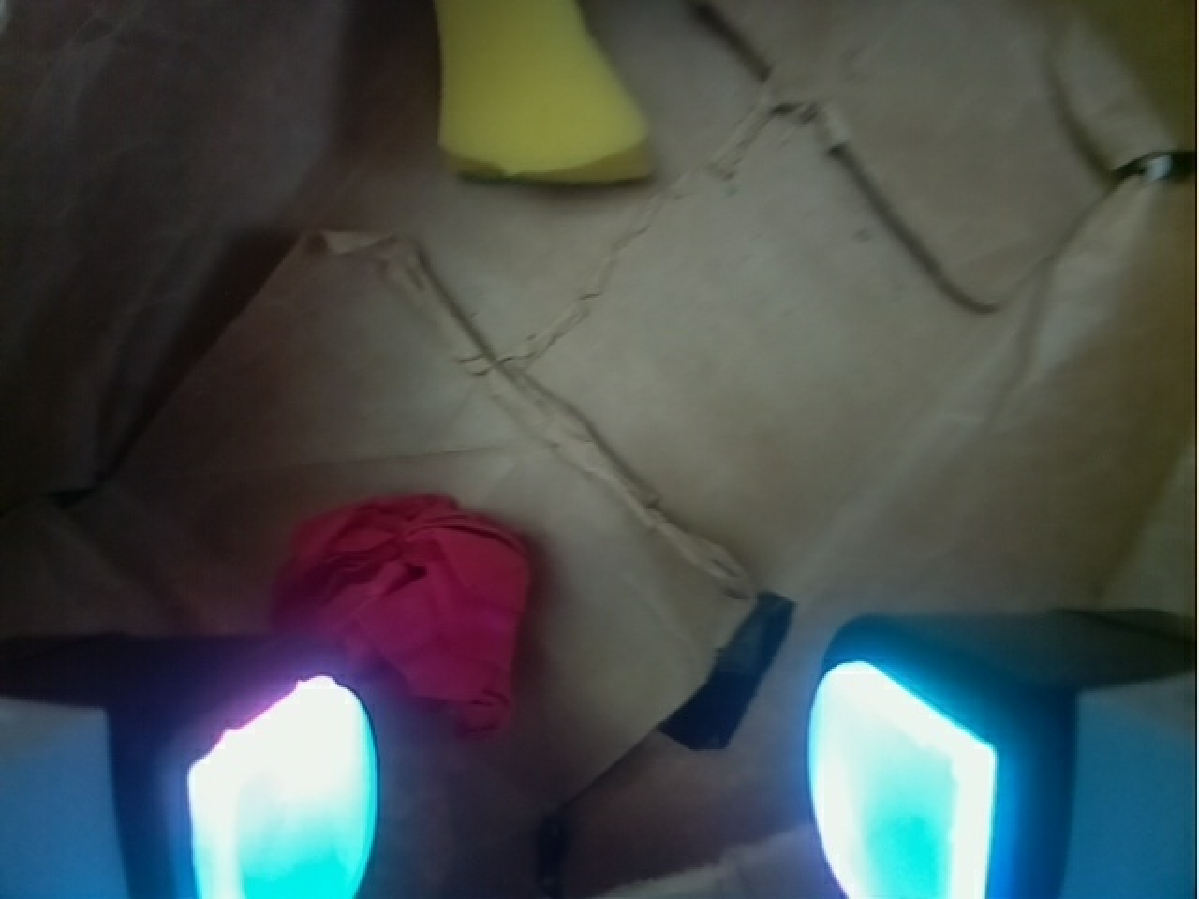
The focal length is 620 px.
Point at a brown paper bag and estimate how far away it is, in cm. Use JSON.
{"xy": [898, 429], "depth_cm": 17.9}
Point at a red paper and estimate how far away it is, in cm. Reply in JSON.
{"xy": [414, 598], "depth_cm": 13.7}
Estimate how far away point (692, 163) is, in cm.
16.9
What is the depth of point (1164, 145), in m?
0.15
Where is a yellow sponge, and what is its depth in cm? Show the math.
Location: (534, 94)
Edge pixels: (441, 92), (628, 92)
Span in the image = 628 - 441 = 187 px
True span ≈ 4.2 cm
Depth = focal length × true span / span in the image = 620 × 4.2 / 187 = 13.9 cm
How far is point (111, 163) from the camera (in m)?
0.12
